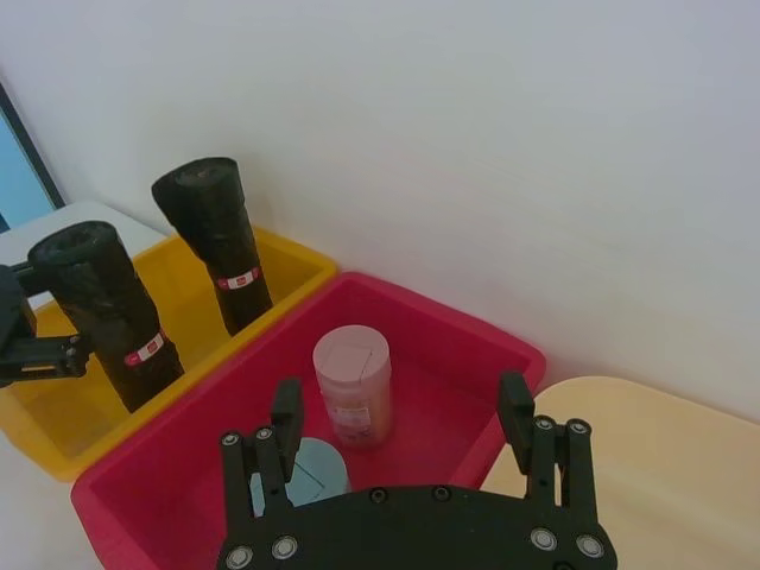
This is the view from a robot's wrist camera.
Is the breadth of the pink-lidded jar smaller than 10 cm? Yes or no?
Answer: Yes.
how far between the slimmer black roll at x=198, y=196 and the pink-lidded jar at x=352, y=355
A rough figure will do. Answer in a sentence.
Answer: The pink-lidded jar at x=352, y=355 lies at a distance from the slimmer black roll at x=198, y=196 of about 16 cm.
Measure the pink-lidded jar for me, longest side. A rough figure will do. Answer in a sentence.
Answer: The longest visible dimension of the pink-lidded jar is 8 cm.
How far into the scene is the pink-lidded jar, counting from the camera? A rough figure will do. Tell me briefly.
Answer: The scene depth at the pink-lidded jar is 30 cm.
